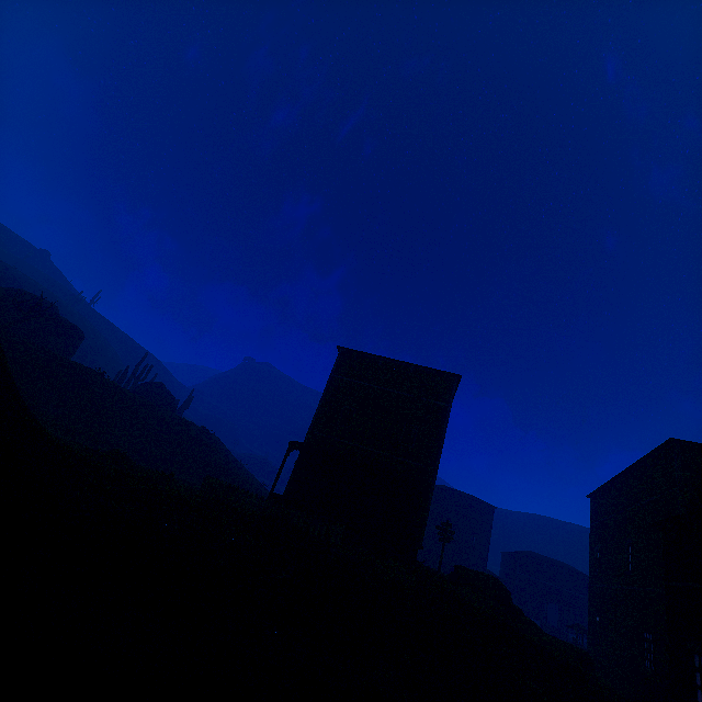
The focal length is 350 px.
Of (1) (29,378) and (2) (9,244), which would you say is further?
(2) (9,244)

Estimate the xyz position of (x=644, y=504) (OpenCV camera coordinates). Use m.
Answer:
(15.26, 7.96, 18.25)

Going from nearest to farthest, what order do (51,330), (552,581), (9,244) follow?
(51,330)
(552,581)
(9,244)

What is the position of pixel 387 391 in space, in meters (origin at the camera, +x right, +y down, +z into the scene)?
(2.37, 2.59, 22.67)

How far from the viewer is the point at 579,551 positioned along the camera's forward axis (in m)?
75.1

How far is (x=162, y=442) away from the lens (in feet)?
103

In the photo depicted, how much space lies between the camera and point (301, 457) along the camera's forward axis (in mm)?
21219

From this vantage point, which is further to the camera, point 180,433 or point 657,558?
point 180,433

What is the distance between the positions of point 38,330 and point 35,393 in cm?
1368

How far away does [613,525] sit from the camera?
2198 cm

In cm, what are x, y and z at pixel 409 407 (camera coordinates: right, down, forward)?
(367, 353, 2195)

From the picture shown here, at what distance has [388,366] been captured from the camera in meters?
23.5

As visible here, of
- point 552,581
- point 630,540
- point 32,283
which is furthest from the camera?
point 32,283

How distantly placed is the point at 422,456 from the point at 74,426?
75.9 feet

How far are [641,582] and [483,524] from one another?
27.8 m

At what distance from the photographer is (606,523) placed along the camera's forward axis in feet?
76.5

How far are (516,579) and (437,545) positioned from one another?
10.3m

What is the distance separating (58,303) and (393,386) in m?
58.8

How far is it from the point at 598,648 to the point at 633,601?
6.67 meters

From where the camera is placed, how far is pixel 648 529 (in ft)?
57.0

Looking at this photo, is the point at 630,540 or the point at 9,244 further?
the point at 9,244

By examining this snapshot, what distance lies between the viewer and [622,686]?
17906 mm

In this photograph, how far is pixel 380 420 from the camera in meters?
21.8
